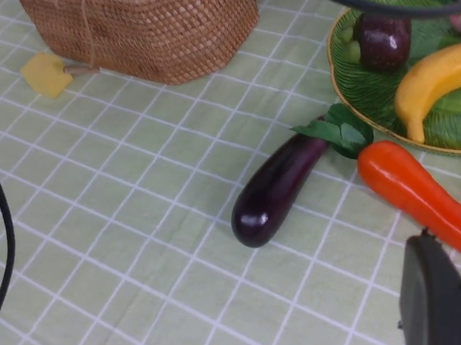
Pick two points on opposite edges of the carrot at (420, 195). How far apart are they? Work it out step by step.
True size: about 3.6 cm
Edge pixels: (407, 214), (433, 178)
Size in pixels = sqrt((433 - 407)^2 + (214 - 178)^2) = 44 px
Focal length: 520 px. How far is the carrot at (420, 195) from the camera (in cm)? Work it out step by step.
Depth = focal length * true size / size in pixels = 520 * 3.6 / 44 = 42.5 cm
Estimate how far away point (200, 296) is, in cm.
43.0
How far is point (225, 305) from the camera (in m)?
0.42
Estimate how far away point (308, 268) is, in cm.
42.5
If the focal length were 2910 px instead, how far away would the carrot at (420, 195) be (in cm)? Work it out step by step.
Depth = focal length * true size / size in pixels = 2910 * 3.6 / 44 = 238.1 cm
